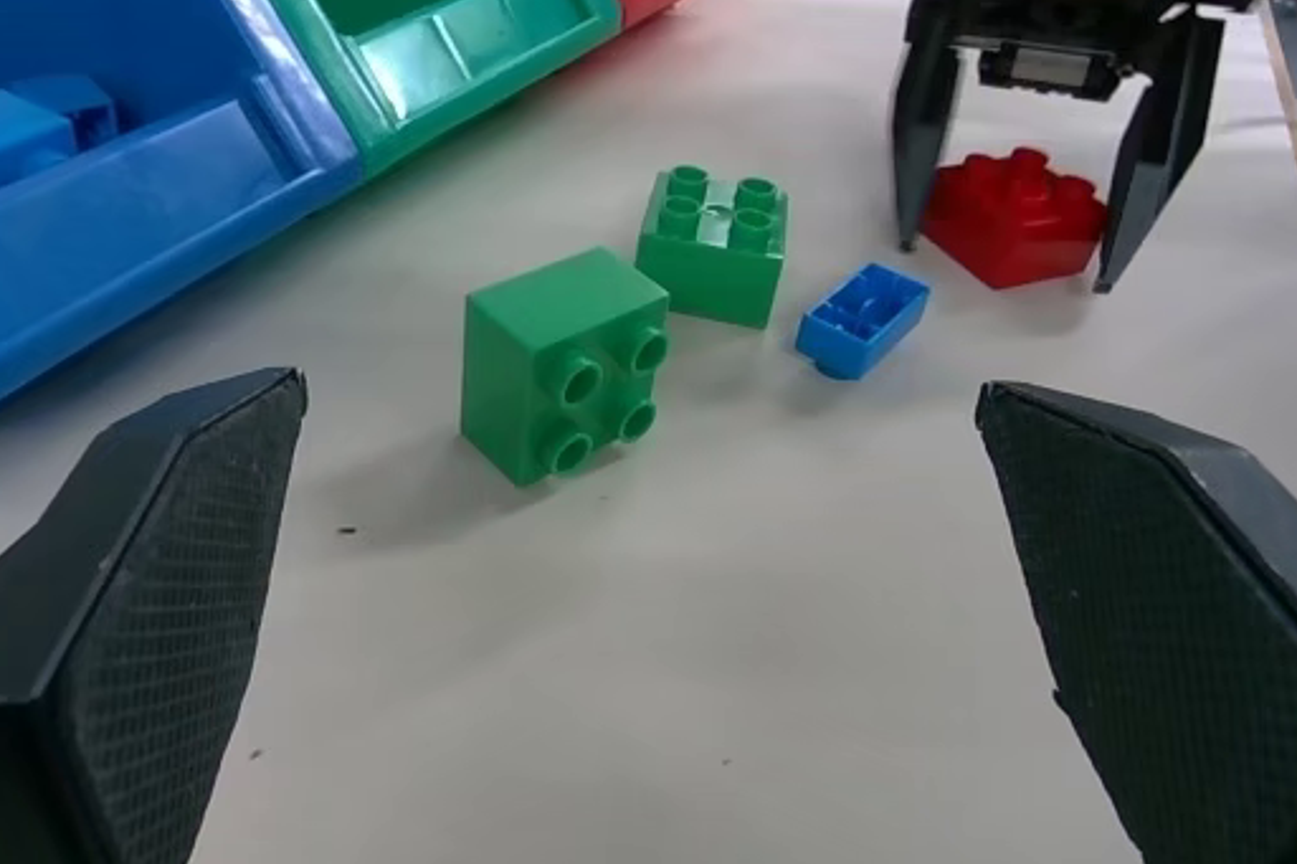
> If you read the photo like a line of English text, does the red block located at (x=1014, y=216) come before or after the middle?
after
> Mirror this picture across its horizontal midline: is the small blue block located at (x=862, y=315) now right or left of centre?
right
